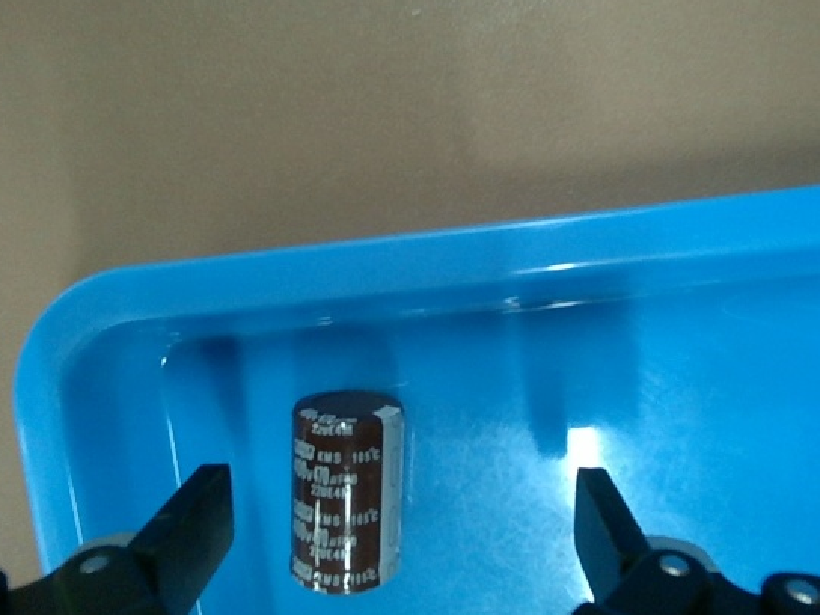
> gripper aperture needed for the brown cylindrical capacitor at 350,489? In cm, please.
2.8 cm
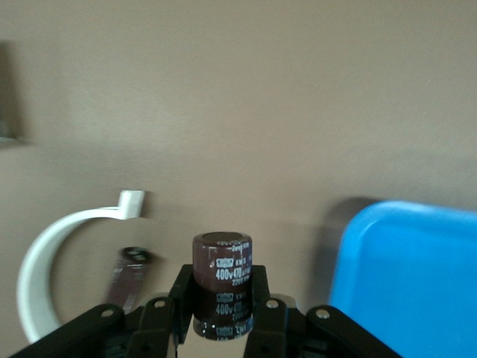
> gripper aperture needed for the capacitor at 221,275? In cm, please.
2.7 cm
